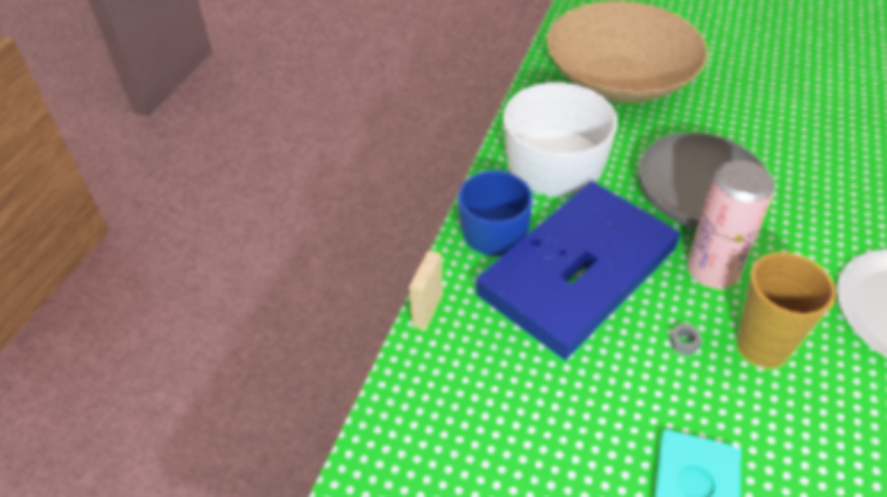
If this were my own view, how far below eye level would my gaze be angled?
About 49°
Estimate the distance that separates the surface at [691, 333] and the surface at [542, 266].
About 15.4 centimetres
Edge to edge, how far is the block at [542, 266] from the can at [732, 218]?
About 1.7 centimetres
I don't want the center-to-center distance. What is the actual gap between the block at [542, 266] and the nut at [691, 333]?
About 5.6 centimetres
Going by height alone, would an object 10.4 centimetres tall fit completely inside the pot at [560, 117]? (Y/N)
N
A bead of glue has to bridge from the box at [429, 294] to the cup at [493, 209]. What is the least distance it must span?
About 6.3 centimetres
